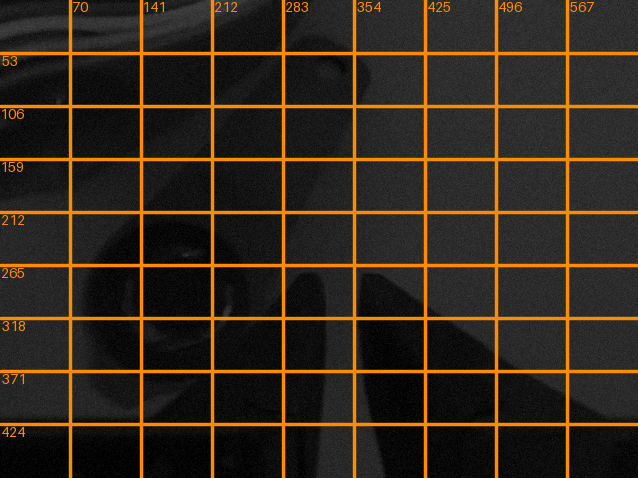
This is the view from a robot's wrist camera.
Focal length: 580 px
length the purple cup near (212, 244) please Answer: 13.6 centimetres.
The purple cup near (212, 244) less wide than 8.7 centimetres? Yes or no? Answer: Yes.
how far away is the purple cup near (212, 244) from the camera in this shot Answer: 19.3 centimetres.
